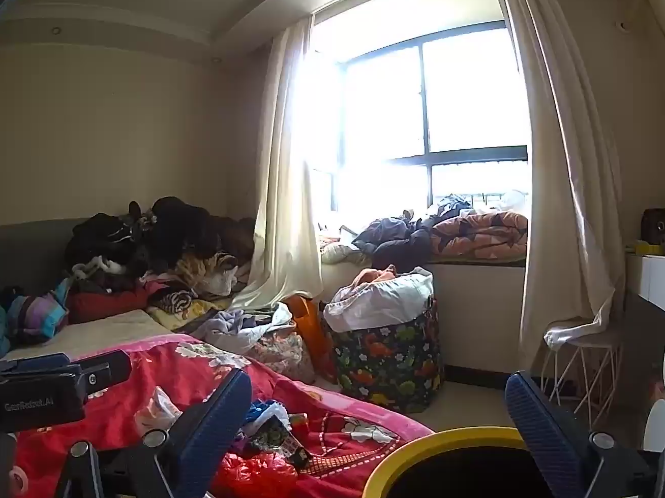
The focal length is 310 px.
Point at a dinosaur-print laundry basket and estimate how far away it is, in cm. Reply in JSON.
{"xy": [390, 366], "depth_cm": 129.2}
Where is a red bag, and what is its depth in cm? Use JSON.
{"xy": [263, 478], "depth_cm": 23.8}
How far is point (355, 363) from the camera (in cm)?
136.8
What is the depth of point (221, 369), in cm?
55.8
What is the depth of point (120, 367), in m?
0.130
